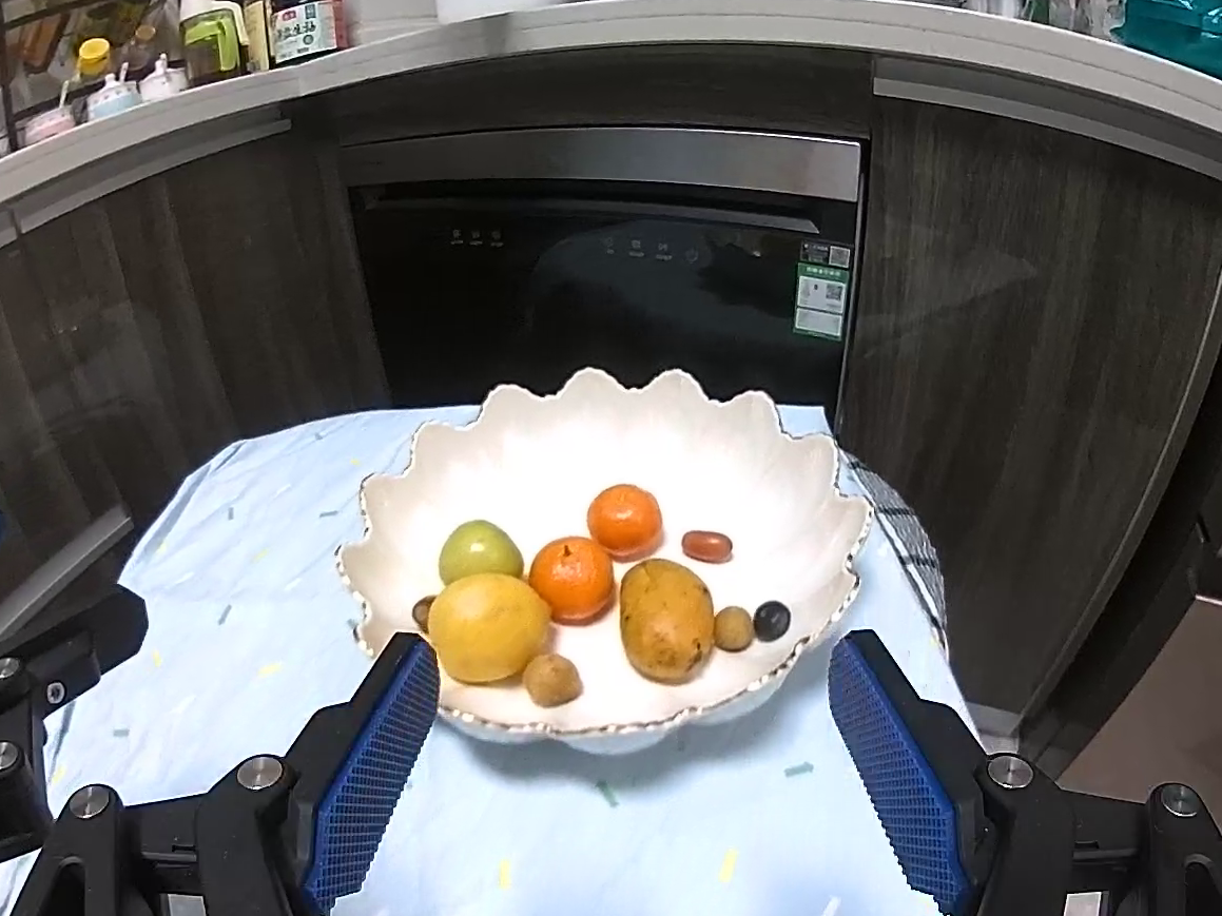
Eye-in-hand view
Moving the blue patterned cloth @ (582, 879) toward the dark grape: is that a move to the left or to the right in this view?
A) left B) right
B
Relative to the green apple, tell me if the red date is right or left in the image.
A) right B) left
A
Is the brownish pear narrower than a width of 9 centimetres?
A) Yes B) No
A
